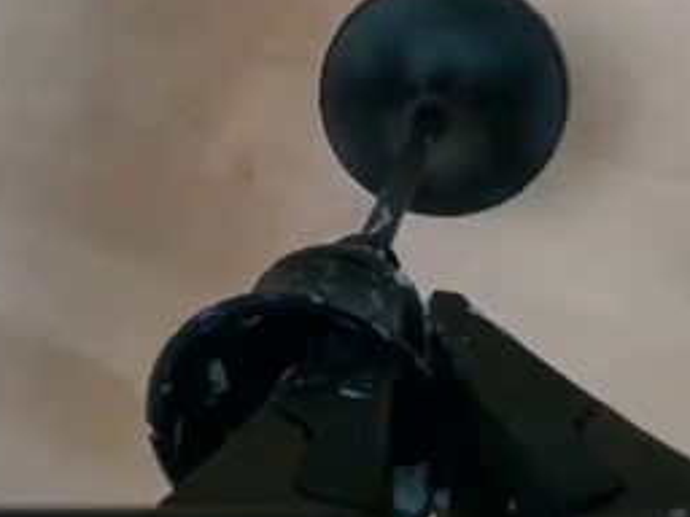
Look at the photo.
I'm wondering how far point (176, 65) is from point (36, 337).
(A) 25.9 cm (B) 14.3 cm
(B)
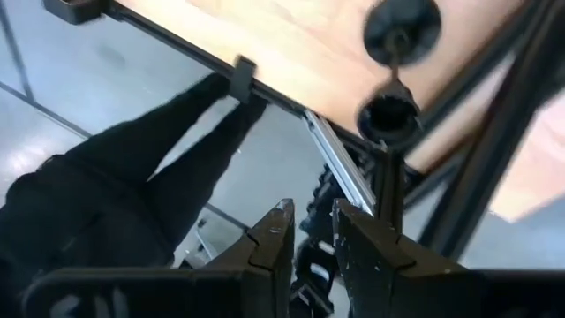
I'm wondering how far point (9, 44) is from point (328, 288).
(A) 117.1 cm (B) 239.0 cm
(B)
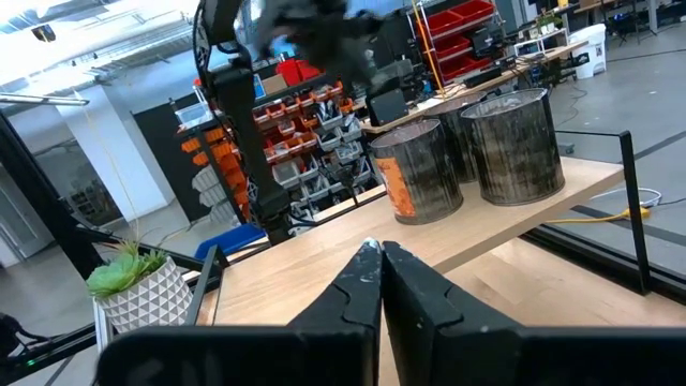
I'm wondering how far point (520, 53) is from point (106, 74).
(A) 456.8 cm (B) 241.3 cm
(A)
